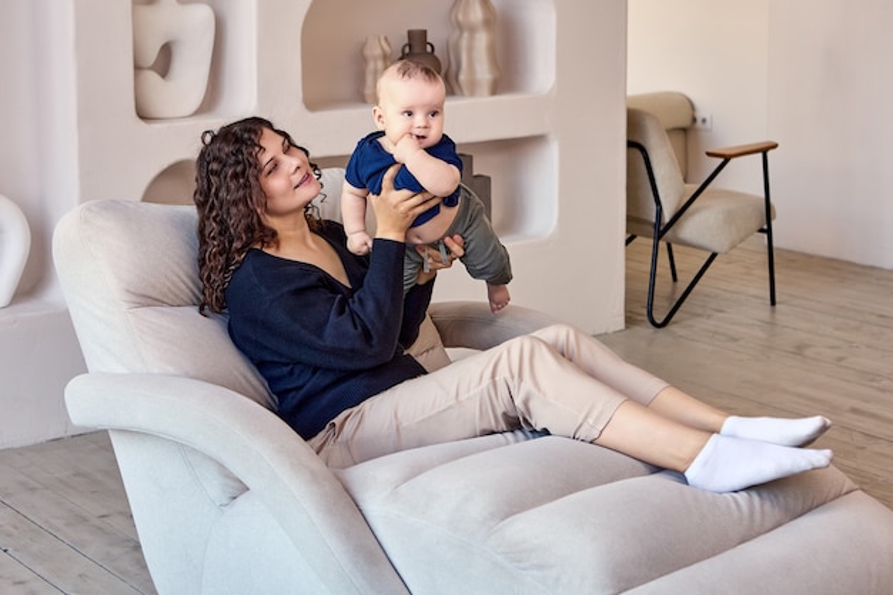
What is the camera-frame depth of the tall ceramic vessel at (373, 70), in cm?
477.7
